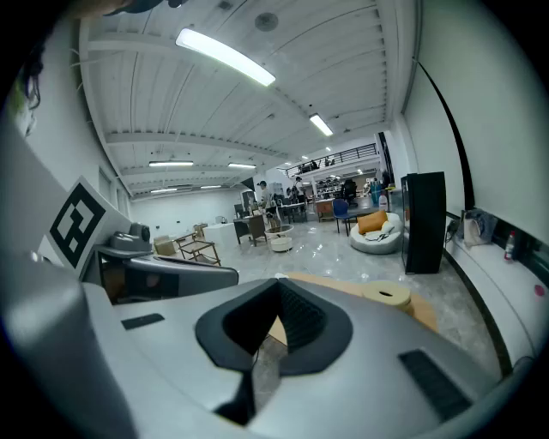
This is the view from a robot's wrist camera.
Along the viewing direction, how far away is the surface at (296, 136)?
346.8 cm.
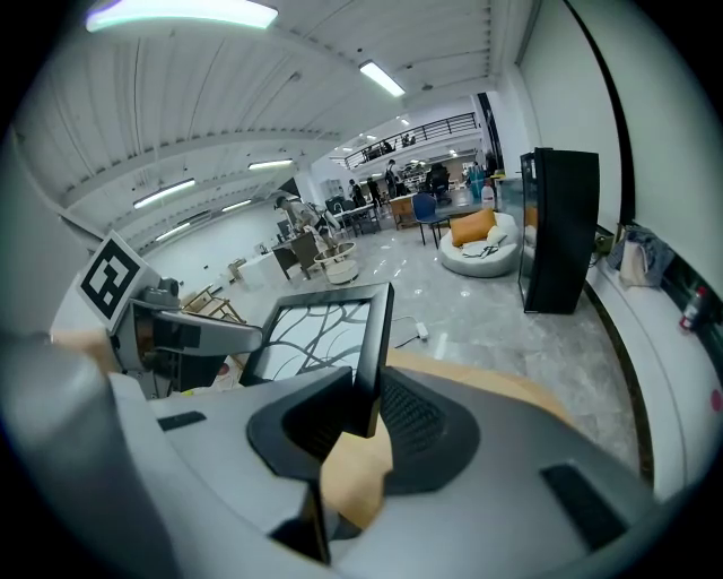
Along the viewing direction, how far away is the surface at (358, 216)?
472.8 cm.
